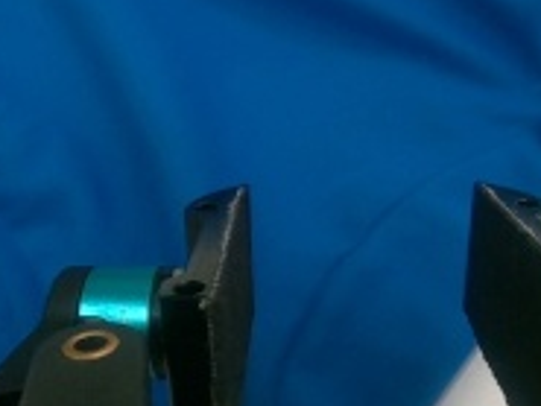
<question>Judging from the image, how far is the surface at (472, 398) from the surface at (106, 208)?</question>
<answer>Approx. 102 mm.</answer>
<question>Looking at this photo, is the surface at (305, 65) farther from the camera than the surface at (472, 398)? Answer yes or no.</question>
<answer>Yes.</answer>
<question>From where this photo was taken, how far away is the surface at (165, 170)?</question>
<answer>Approx. 169 mm.</answer>
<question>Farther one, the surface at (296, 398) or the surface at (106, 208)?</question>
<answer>The surface at (106, 208).</answer>
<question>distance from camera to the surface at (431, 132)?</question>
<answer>Approx. 170 mm.</answer>
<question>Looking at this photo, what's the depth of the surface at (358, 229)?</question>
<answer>Approx. 154 mm.</answer>
